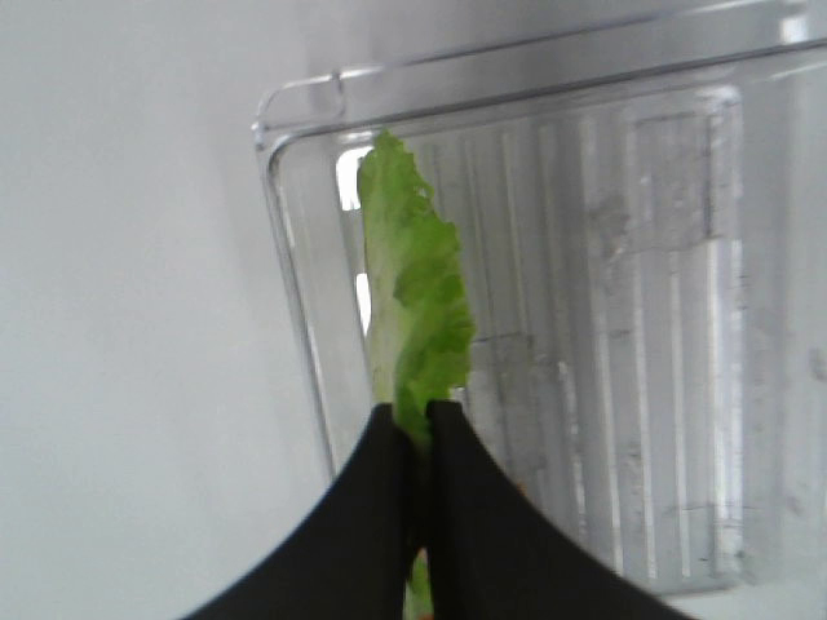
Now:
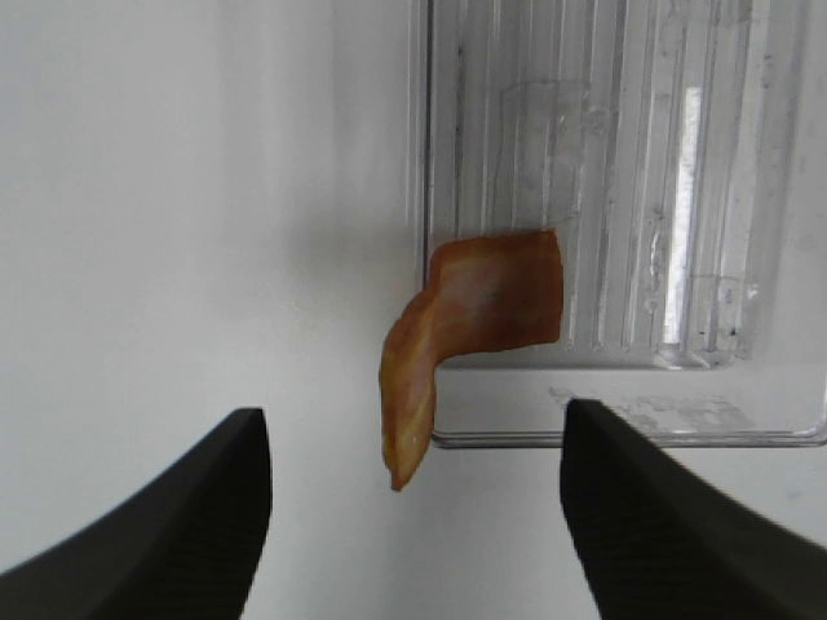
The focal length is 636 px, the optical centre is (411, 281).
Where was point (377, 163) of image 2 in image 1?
[326, 438]
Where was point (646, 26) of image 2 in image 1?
[585, 270]
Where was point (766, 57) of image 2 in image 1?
[731, 281]
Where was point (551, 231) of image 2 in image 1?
[518, 485]
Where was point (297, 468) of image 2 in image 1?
out of view
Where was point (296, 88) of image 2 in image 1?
[232, 382]
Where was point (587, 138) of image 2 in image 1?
[540, 387]
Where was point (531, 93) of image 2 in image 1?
[472, 352]
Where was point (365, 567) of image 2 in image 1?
out of view
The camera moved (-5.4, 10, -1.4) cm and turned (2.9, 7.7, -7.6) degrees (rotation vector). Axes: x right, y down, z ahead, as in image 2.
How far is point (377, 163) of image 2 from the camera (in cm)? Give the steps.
In image 1: (326, 438)
Lens distortion: small
Without the rotation = (326, 438) rotated by (-2.9, -7.7, 7.6) degrees = (212, 459)
Disparity in y = 459 - 163 = 296 px
Pixels from centre = 459 - 281 = 178 px
Depth = (focal length * move down - pixels from centre * move ahead) / disparity = (636 * 10 - 178 * (-1.4)) / 296 = (6360 - (-249.2)) / 296 = 6609.2 / 296 = 22.3 cm
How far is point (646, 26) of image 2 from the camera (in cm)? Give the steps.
In image 1: (585, 270)
Lens distortion: small
Without the rotation = (585, 270) rotated by (-2.9, -7.7, 7.6) degrees = (494, 319)
Disparity in y = 319 - 26 = 293 px
Pixels from centre = 319 - 281 = 38 px
Depth = (focal length * move down - pixels from centre * move ahead) / disparity = (636 * 10 - 38 * (-1.4)) / 293 = (6360 - (-53.2)) / 293 = 6413.2 / 293 = 21.9 cm
